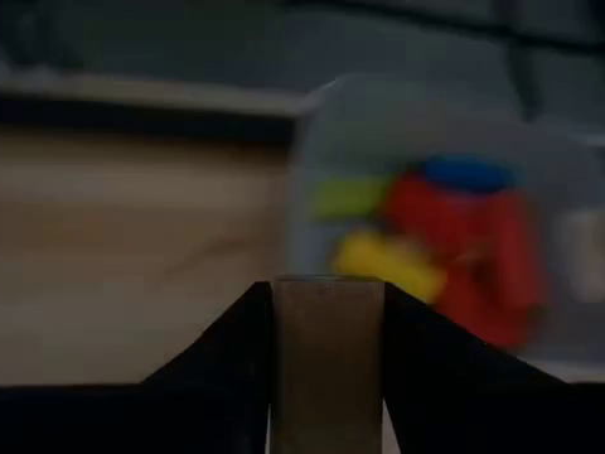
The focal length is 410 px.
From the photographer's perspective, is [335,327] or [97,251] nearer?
[335,327]

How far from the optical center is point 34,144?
0.749 ft

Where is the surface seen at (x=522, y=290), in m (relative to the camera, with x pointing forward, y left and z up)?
(0.256, -0.136, -0.039)

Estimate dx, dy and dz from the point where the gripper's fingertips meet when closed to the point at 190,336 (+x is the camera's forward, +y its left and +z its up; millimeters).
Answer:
(116, 69, -41)

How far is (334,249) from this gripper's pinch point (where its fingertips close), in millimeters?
151

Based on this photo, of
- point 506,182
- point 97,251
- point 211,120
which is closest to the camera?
point 97,251

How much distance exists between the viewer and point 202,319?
23.0 centimetres

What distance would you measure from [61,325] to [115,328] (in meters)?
0.027

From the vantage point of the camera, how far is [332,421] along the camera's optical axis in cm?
8.9

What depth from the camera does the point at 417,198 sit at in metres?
0.259

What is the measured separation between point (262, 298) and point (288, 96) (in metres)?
0.208

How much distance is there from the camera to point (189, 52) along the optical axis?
268 millimetres

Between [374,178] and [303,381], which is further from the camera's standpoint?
[374,178]

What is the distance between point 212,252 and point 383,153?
0.424 feet

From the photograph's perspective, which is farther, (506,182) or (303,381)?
(506,182)

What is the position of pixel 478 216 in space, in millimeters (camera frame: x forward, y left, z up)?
(264, -112, 7)

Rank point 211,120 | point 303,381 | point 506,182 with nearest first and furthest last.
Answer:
point 303,381
point 211,120
point 506,182

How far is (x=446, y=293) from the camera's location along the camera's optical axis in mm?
249

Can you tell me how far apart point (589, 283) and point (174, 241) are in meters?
0.254

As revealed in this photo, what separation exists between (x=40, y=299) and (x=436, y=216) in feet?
0.757

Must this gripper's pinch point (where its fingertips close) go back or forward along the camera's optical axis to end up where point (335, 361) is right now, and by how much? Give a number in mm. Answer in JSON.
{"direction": "back", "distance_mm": 21}

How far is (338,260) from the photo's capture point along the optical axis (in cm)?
25.4

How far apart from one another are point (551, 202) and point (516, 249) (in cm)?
5.2

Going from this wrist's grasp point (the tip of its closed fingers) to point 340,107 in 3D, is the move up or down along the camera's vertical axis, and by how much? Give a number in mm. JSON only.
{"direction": "up", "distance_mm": 83}

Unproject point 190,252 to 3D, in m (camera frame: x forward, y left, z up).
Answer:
(0.238, 0.066, -0.015)

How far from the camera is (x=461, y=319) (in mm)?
244

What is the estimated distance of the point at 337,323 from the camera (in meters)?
0.089
